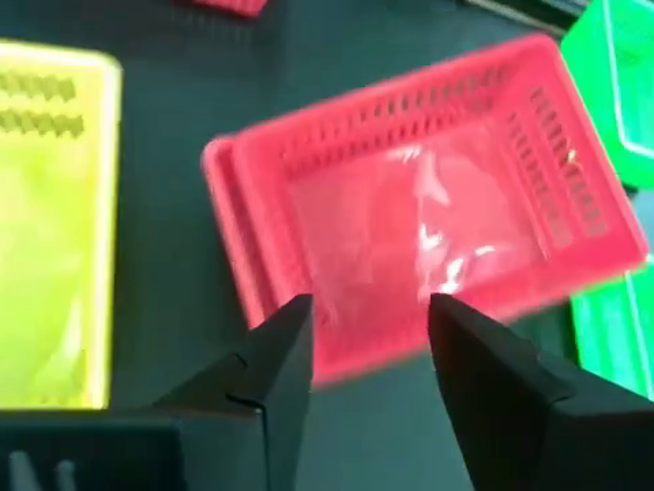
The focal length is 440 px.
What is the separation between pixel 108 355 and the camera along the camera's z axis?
207 millimetres

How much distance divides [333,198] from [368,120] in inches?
1.91

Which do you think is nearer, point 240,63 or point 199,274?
point 199,274

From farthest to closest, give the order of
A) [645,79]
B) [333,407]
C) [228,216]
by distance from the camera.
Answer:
[645,79]
[333,407]
[228,216]

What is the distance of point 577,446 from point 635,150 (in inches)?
11.99

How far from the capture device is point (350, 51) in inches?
11.94

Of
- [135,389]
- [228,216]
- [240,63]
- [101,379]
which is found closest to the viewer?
[101,379]

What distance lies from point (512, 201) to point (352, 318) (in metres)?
0.102

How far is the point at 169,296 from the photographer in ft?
0.732

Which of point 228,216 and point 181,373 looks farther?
point 181,373

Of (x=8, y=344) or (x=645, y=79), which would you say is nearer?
(x=8, y=344)

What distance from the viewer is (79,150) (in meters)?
0.223

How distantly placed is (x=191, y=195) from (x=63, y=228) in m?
0.062

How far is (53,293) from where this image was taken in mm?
205

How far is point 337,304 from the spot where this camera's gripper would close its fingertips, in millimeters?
126

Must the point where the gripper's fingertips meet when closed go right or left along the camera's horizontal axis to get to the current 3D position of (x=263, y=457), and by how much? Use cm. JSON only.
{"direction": "left", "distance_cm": 2.3}

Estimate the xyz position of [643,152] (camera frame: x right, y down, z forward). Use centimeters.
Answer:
(21.3, -6.3, 28.9)

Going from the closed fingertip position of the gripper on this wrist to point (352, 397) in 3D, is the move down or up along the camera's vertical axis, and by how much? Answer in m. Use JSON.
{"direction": "down", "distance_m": 0.063}

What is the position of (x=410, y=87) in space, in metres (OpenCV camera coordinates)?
(0.038, -0.071, 0.199)

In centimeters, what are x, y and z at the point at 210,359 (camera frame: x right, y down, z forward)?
(-5.7, 5.6, 22.1)

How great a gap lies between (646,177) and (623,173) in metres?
0.021

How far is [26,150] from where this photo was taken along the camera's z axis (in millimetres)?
217

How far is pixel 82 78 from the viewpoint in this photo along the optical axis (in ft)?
0.613

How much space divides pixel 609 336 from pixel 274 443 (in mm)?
281

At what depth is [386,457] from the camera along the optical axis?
0.776ft

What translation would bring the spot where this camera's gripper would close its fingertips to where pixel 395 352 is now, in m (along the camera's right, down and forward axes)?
(0.013, 0.025, 0.070)

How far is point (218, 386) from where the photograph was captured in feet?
0.209
